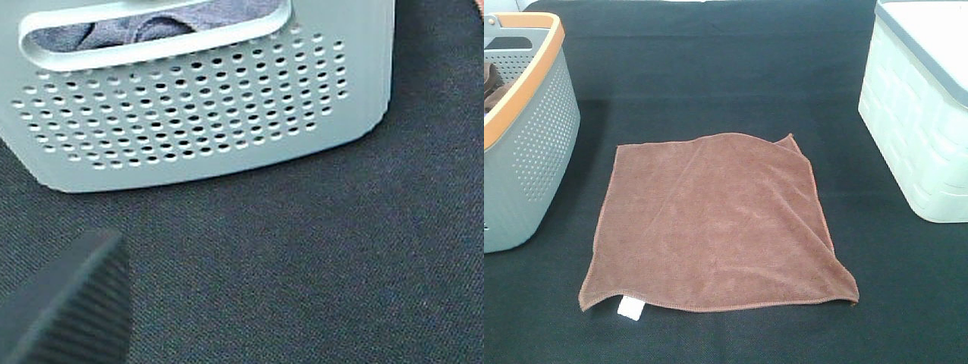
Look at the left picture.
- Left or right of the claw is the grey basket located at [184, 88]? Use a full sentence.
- In the photo, the grey basket located at [184, 88] is found to the left of the gripper.
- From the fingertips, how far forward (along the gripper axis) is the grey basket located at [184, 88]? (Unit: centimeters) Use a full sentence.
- Projected onto the approach axis, the distance from the fingertips to the grey basket located at [184, 88] comes to 23.2 centimeters.
